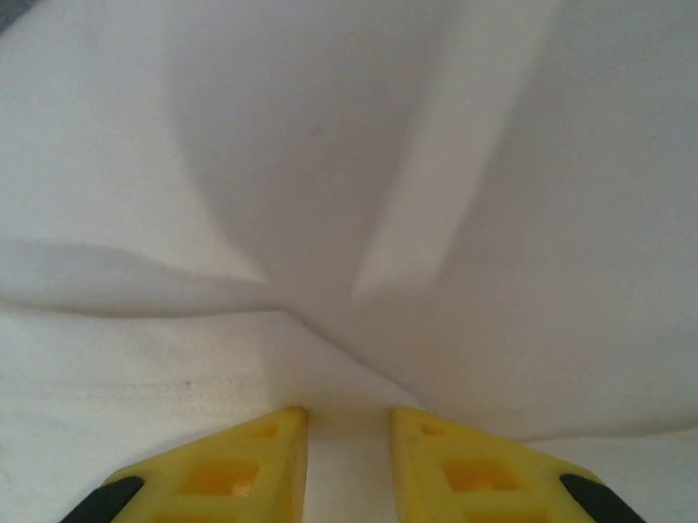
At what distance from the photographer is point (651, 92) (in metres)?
0.084

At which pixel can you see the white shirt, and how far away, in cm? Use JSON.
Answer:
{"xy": [322, 218], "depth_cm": 10.1}

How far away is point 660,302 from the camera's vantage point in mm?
92

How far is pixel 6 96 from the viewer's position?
108 millimetres

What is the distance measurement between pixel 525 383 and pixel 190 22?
0.109 meters

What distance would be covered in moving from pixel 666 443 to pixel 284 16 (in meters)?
0.125

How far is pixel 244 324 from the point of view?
109 millimetres

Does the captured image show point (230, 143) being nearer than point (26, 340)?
Yes

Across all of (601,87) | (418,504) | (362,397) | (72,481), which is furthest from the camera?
(72,481)

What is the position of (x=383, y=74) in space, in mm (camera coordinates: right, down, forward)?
(7, -39, 92)

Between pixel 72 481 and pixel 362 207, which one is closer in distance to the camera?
pixel 362 207

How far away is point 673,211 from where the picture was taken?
0.088 m

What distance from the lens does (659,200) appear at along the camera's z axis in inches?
3.47

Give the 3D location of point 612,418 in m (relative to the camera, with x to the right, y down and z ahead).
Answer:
(0.059, 0.035, 0.100)

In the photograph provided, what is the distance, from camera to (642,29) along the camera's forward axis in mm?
82

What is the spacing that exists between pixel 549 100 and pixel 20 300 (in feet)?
0.459

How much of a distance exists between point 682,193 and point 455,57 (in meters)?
0.052

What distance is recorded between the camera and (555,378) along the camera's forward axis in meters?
0.100
